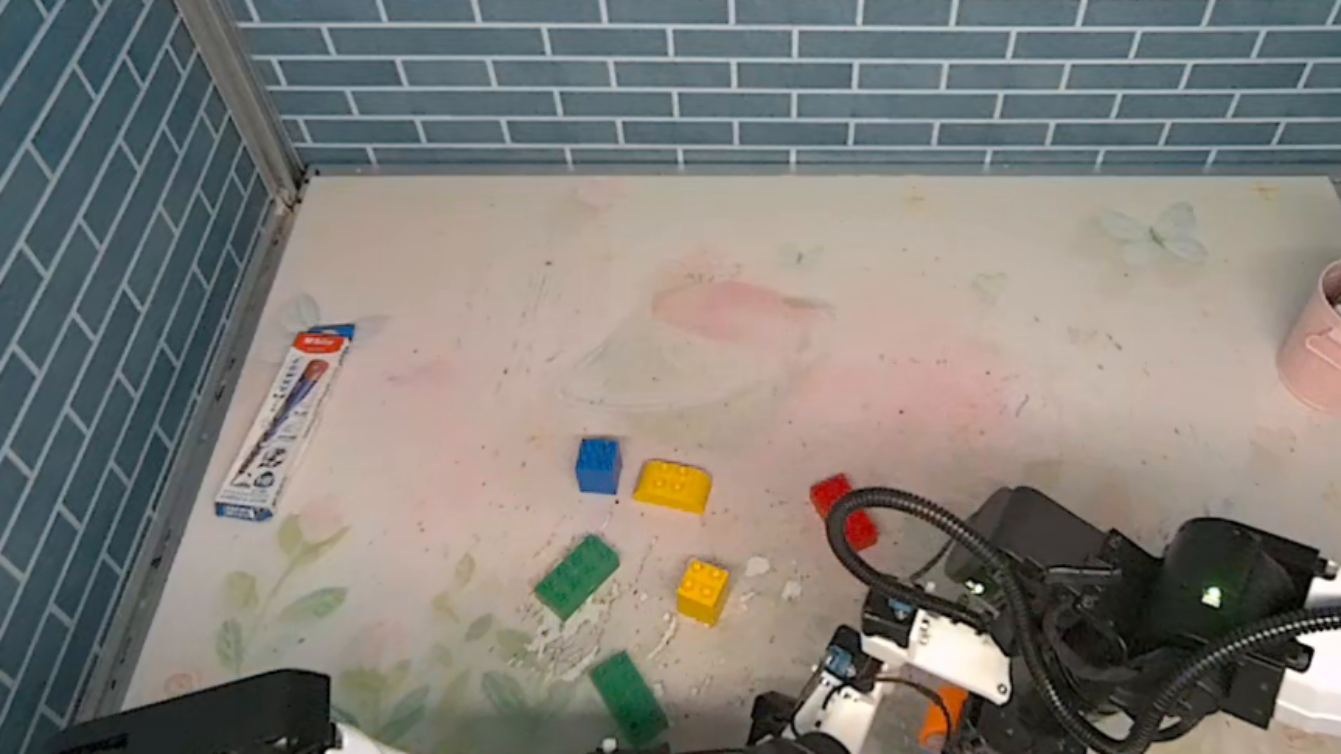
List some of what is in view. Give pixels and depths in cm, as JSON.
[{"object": "green long lego", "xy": [575, 577], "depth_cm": 92.8}]
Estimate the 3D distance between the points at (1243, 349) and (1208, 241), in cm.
14.1
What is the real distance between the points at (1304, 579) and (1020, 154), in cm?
80.2
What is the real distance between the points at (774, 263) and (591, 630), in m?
0.41
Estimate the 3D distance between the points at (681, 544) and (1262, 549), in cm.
54.7
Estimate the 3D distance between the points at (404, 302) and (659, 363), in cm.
26.3
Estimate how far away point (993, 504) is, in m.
0.61
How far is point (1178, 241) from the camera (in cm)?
119.2
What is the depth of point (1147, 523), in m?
0.97
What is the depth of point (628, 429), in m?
1.04
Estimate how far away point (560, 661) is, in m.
0.90
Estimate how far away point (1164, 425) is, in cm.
103.8
